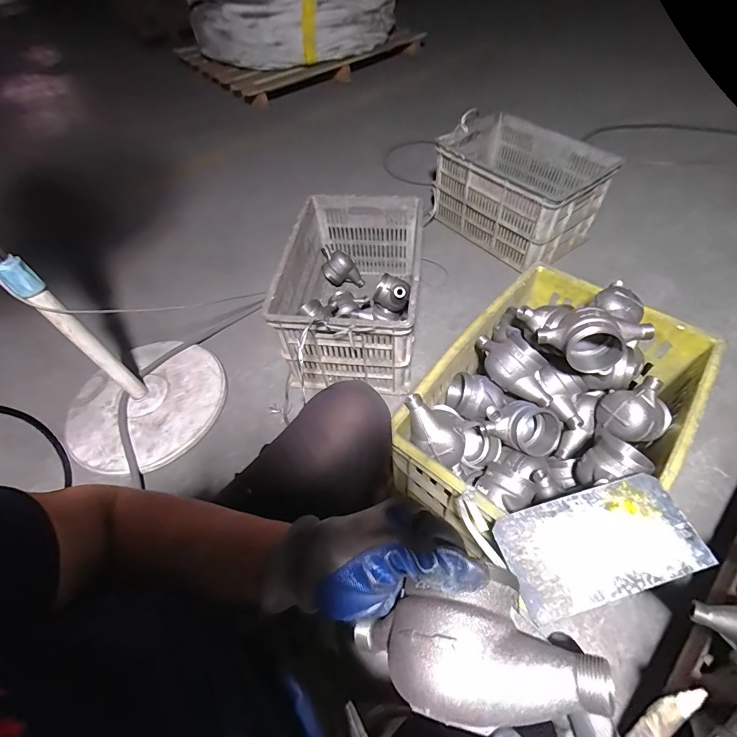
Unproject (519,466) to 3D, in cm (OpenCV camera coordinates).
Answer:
(24.8, 16.1, 62.9)

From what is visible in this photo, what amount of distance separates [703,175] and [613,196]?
498 millimetres

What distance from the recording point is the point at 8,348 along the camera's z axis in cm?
117.8

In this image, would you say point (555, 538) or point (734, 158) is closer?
point (555, 538)

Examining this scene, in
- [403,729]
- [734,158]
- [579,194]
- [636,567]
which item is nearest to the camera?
[636,567]

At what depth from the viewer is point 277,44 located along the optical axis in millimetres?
1711

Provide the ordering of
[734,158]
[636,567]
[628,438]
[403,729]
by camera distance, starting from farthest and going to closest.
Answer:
1. [734,158]
2. [628,438]
3. [403,729]
4. [636,567]

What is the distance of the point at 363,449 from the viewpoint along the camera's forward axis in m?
0.45

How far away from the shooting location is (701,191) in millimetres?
1432

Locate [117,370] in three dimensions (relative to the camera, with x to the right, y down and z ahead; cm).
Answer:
(-56.1, 0.5, 87.8)

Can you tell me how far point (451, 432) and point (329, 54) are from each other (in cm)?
206.7

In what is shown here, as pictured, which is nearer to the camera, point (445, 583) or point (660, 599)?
point (445, 583)

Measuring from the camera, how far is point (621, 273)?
111.7cm

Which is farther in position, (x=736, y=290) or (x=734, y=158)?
(x=734, y=158)

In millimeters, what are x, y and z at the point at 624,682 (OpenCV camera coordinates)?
(427, 523, 632)

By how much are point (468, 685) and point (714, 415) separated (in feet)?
3.36

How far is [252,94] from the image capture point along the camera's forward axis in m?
1.79

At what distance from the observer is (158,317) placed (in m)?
1.15

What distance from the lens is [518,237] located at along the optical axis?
45.37 inches

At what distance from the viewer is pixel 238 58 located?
1.83 metres

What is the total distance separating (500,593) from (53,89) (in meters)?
2.24

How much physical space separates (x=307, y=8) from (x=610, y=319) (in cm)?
211.5

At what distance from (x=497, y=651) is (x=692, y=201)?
1.79 metres
